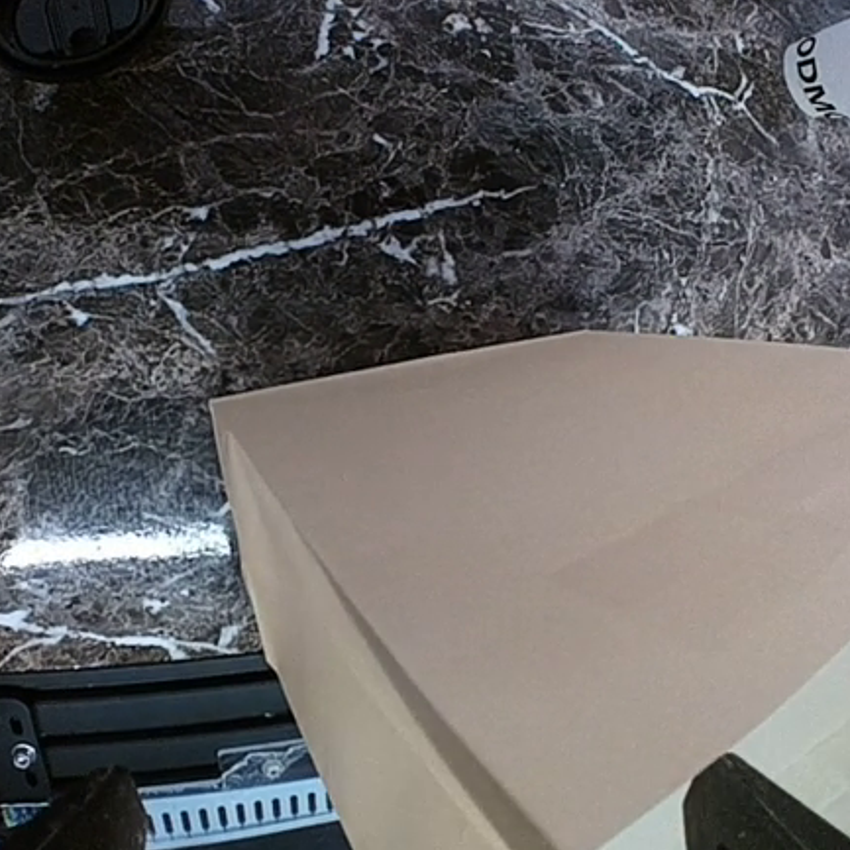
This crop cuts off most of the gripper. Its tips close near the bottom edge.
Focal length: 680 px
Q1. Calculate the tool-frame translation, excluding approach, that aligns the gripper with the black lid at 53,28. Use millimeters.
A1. Left: 160 mm, up: 166 mm.

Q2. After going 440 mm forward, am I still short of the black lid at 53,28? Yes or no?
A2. No.

